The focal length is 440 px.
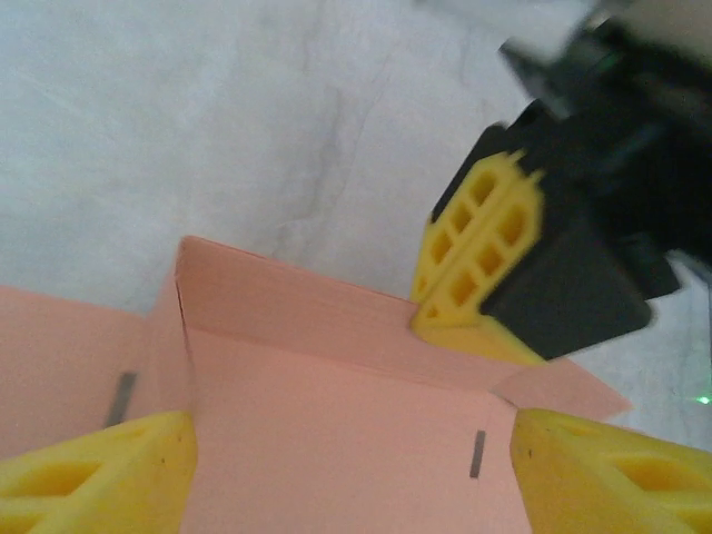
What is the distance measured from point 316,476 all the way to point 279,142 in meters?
0.153

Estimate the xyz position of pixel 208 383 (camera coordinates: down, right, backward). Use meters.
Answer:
(0.039, -0.049, -0.150)

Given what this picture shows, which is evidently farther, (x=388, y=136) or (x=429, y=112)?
(x=429, y=112)

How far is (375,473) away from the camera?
0.600 ft

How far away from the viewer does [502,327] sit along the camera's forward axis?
0.117 metres

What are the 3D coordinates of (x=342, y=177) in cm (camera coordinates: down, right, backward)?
(-4.8, -0.4, -23.2)

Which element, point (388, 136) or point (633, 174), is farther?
point (388, 136)

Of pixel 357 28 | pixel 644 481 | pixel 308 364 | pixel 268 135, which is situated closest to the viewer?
pixel 644 481

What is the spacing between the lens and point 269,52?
0.768ft

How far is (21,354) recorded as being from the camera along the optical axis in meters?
0.137

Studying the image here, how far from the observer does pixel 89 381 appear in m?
0.139

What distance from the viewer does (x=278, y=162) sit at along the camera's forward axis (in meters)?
0.213

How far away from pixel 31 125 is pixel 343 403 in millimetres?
161

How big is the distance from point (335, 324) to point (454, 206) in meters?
0.058

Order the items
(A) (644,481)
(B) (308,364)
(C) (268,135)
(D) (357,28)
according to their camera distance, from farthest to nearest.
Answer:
(D) (357,28)
(C) (268,135)
(B) (308,364)
(A) (644,481)

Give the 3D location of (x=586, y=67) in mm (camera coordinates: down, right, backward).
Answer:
(-53, 63, -115)

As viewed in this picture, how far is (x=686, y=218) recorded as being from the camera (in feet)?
0.347

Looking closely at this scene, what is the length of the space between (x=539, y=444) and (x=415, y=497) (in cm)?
12.9

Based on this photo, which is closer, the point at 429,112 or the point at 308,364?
the point at 308,364

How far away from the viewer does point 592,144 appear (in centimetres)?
10.2

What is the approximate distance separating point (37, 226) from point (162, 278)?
0.045 meters

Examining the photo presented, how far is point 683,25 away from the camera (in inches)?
4.05

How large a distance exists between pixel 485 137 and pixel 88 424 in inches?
6.02
